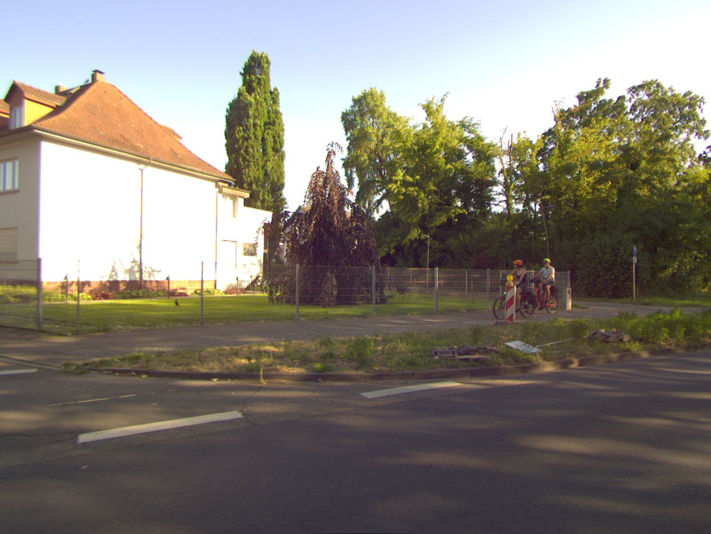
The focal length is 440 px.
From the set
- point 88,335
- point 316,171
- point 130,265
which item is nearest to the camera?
point 88,335

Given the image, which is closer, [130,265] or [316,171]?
[316,171]

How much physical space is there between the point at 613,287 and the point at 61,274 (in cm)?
2973

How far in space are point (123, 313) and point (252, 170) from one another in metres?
33.5

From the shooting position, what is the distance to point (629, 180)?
27.9 meters

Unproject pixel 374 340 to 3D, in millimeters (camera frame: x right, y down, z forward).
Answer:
(360, 1334, 8312)

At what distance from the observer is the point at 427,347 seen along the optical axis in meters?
7.33

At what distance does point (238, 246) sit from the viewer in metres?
29.6

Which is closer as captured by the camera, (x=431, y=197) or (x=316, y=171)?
(x=316, y=171)

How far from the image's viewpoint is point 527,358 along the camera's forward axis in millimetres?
7163

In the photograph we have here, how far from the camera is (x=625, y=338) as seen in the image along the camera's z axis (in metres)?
8.74

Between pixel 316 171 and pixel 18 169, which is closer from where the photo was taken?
pixel 316 171

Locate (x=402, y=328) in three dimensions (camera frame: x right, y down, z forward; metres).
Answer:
(1.06, 1.32, 9.76)

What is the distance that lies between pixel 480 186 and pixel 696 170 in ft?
71.5

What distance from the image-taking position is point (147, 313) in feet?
38.6

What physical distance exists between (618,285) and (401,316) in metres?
20.9

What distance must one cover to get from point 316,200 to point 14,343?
12849 mm

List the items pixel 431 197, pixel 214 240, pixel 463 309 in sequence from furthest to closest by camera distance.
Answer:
pixel 431 197
pixel 214 240
pixel 463 309

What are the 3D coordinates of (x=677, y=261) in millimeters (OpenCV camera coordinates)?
(22475, -351, 30017)

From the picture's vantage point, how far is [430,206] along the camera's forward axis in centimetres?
3829

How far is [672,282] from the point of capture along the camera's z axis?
1160 inches

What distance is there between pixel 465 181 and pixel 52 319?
36.8 metres

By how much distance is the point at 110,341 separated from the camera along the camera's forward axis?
819 centimetres
